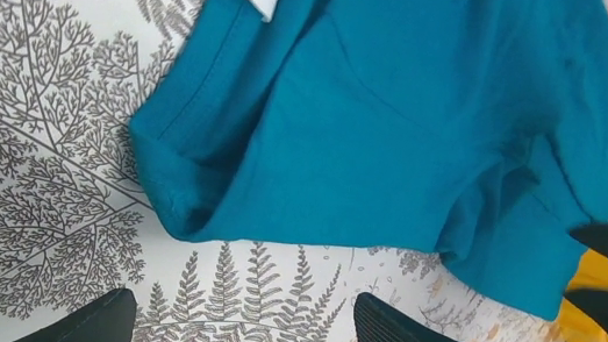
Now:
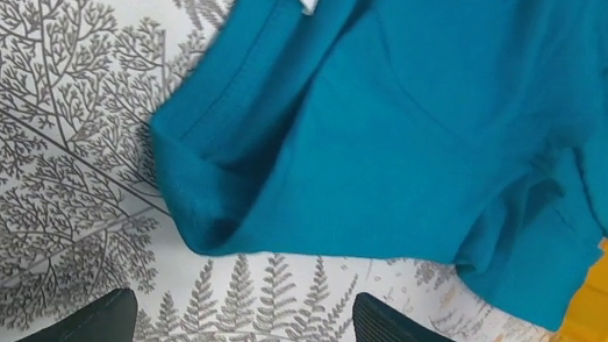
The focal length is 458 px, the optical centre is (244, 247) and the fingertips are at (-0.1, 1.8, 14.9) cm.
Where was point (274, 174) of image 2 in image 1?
[244, 165]
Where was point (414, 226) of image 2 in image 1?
[390, 215]
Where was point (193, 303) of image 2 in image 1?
[181, 292]
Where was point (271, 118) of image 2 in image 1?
[239, 116]
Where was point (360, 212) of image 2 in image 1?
[335, 202]
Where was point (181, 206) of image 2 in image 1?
[161, 197]
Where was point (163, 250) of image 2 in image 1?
[149, 242]
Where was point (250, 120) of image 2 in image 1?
[221, 119]
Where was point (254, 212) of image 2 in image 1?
[227, 200]
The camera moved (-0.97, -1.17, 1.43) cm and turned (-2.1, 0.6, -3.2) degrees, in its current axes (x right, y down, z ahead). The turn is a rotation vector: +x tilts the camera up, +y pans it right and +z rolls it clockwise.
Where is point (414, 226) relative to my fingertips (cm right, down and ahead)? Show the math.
Same point in image 1: (390, 215)
Lens distortion: small
Without the rotation = (390, 215) rotated by (2.1, -0.6, 3.2) degrees = (387, 206)
Disparity in x = 387 - 414 = -27 px
Pixels from centre = 387 - 244 = 143 px
Depth = (focal length · move right - pixels from centre · move ahead) / disparity = (458 · (-0.97) - 143 · 1.43) / (-27) = (-444.26 - 204.49) / (-27) = -648.75 / (-27) = 24.0 cm
Right of the camera = (x - centre x) · depth / focal length = (414 - 244) · 24.0 / 458 = 8.9 cm
Down from the camera = (y - centre y) · depth / focal length = (226 - 247) · 24.0 / 458 = -1.1 cm
Offset = (right, down, depth) - fingertips = (8.9, -1.1, 24.0) - (-0.1, 1.8, 14.9) = (9.0, -2.9, 9.1) cm
Between the fingers? no
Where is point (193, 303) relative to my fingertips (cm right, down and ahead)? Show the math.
Same point in image 1: (181, 292)
Lens distortion: small
Without the rotation = (181, 292) rotated by (2.1, -0.6, 3.2) degrees = (174, 271)
Disparity in y = 271 - 303 = -32 px
Pixels from centre = 271 - 247 = 24 px
Depth = (focal length · move down - pixels from centre · move ahead) / disparity = (458 · (-1.17) - 24 · 1.43) / (-32) = (-535.86 - 34.32) / (-32) = -570.18 / (-32) = 17.8 cm
Right of the camera = (x - centre x) · depth / focal length = (193 - 244) · 17.8 / 458 = -2.0 cm
Down from the camera = (y - centre y) · depth / focal length = (303 - 247) · 17.8 / 458 = 2.2 cm
Offset = (right, down, depth) - fingertips = (-2.0, 2.2, 17.8) - (-0.1, 1.8, 14.9) = (-1.9, 0.4, 2.9) cm
Between the fingers? no
